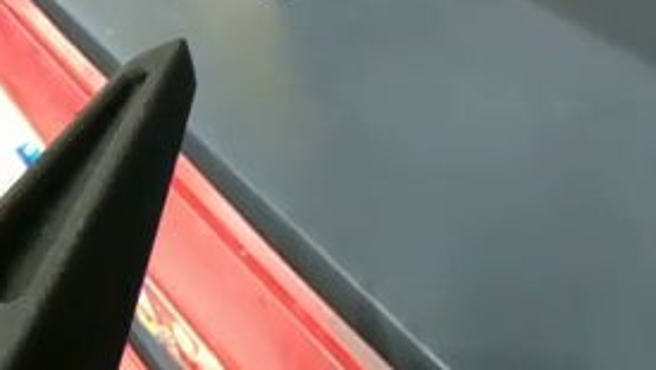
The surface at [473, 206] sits 22 cm from the camera.
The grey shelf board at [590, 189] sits 22 cm from the camera.
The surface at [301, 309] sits 20 cm from the camera.
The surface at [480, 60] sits 26 cm from the camera.
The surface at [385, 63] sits 26 cm from the camera.
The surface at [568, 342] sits 19 cm from the camera.
